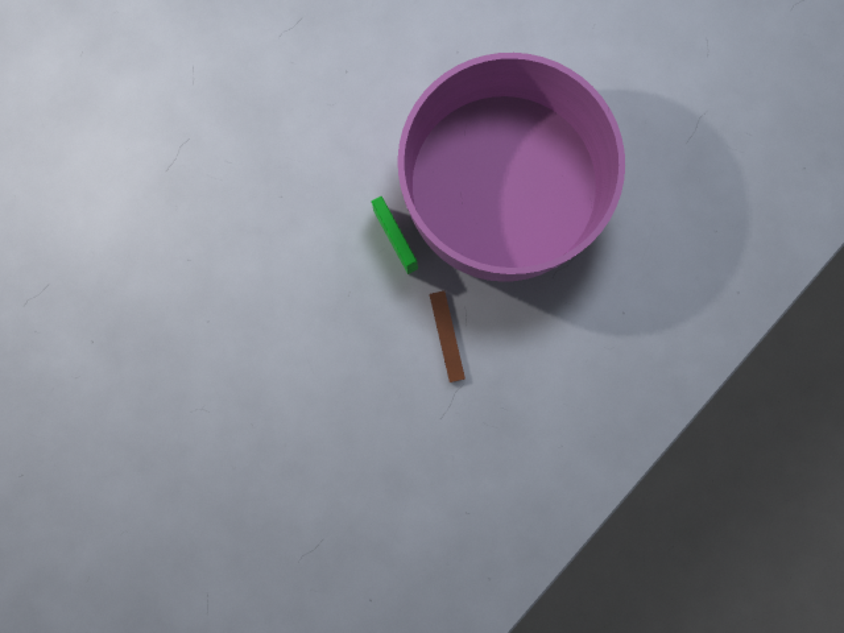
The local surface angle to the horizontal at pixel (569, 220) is 0°.
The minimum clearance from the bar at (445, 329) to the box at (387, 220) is 2.2cm.
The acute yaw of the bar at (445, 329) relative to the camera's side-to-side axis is 77°.
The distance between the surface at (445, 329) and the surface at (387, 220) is 9.6cm.
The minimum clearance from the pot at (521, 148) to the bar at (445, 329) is 2.0cm.
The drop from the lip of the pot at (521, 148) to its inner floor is 6.7cm.
